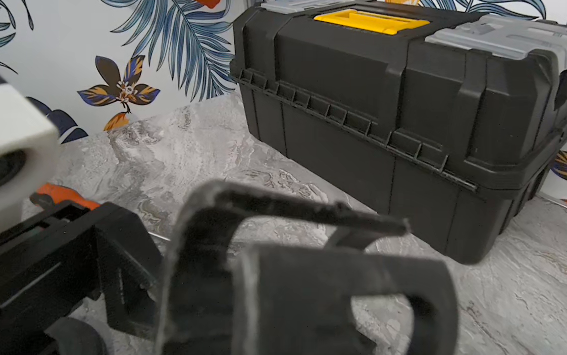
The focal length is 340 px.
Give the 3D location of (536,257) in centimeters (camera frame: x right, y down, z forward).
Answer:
(26.2, 7.7, 32.3)

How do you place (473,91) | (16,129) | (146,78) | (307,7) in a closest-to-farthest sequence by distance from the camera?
1. (16,129)
2. (473,91)
3. (307,7)
4. (146,78)

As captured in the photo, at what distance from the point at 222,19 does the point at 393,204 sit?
1.931 ft

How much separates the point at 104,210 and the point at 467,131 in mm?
255

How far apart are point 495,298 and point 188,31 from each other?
70.4 centimetres

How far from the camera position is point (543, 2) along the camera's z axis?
1.154 feet

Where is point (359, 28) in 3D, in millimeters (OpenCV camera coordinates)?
(81, -147, 351)

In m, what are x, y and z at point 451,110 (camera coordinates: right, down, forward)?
(0.138, -0.051, 0.265)

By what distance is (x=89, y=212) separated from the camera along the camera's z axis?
7.87 inches

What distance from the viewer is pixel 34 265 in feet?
0.530

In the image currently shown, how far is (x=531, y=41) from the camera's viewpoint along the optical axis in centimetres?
26.2

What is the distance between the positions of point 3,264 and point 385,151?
0.288 meters

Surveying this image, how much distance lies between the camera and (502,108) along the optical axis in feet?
0.766

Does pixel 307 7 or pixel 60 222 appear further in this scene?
pixel 307 7

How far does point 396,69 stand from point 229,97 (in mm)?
495

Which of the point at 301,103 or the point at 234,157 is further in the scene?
the point at 234,157

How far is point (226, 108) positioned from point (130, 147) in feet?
0.622

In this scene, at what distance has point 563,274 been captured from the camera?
303mm

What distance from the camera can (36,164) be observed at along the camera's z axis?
13.1 cm

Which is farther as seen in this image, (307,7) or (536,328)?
(307,7)

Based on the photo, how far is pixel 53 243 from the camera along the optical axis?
0.173 m

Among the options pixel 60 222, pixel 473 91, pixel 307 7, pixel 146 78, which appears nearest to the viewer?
pixel 60 222

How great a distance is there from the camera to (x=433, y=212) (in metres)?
0.318
